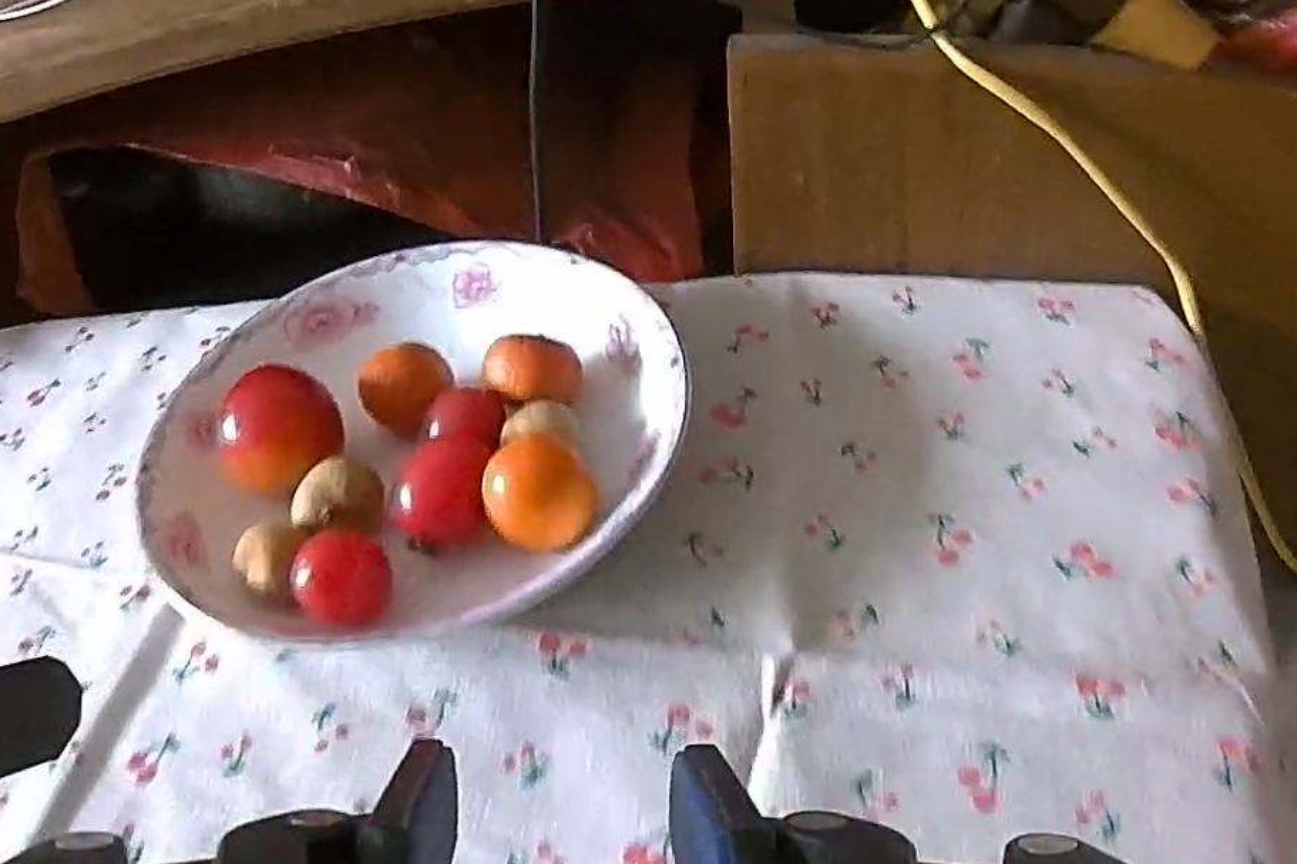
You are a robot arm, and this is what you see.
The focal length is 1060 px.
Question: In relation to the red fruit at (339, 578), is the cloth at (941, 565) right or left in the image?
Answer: right

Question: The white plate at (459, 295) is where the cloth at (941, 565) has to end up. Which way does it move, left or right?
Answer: left

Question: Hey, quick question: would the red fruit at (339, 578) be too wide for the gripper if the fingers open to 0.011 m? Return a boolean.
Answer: true

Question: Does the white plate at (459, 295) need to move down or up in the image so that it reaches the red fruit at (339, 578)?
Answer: down

